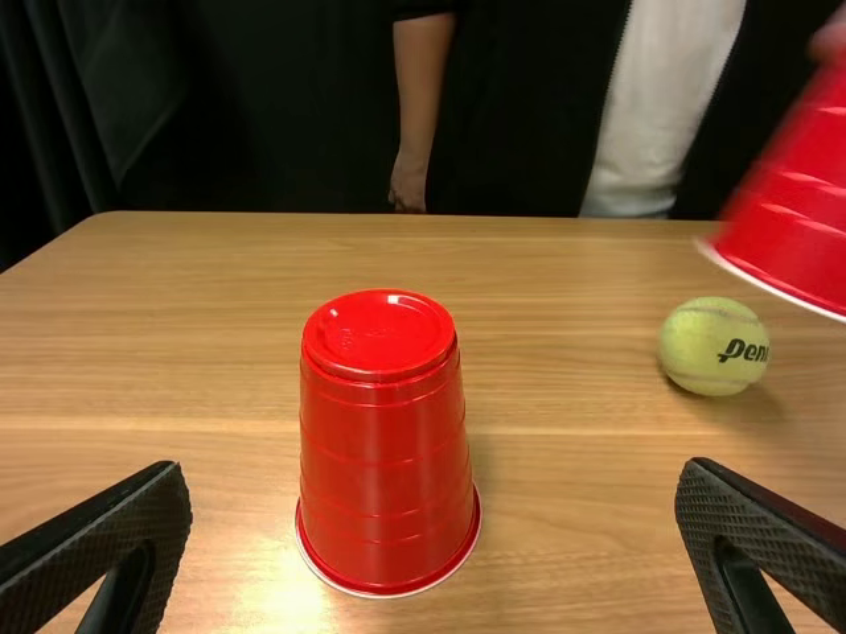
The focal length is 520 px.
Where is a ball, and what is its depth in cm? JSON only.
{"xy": [715, 342], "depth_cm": 31.9}
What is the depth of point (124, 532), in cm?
6.6
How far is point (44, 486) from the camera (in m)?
0.27
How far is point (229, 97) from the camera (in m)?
0.60
